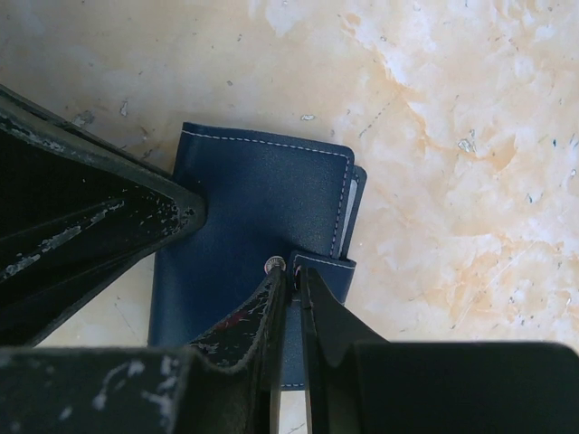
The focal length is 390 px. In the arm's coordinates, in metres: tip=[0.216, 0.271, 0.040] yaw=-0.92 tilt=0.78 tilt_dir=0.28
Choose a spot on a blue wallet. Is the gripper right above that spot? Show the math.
Blue wallet: pixel (280, 184)
Going straight down, the gripper lands at: (287, 267)
Offset right in the picture ≈ -0.003 m
Offset up in the picture ≈ 0.032 m
Picture right, in the arm's axes = (cos(yaw), sin(yaw)) = (cos(-0.92), sin(-0.92)) = (0.606, -0.796)
Picture up, in the arm's axes = (-sin(yaw), cos(yaw)) = (0.796, 0.606)
Move = offset right * picture right + offset up * picture up = -0.003 * (0.606, -0.796) + 0.032 * (0.796, 0.606) = (0.024, 0.022) m
Target = tip + move = (0.216, 0.271) + (0.024, 0.022) = (0.240, 0.293) m
Distance to move = sqrt(0.024^2 + 0.022^2) = 0.033 m
Lined up (within 0.02 m)? 0.033 >= 0.02, so no
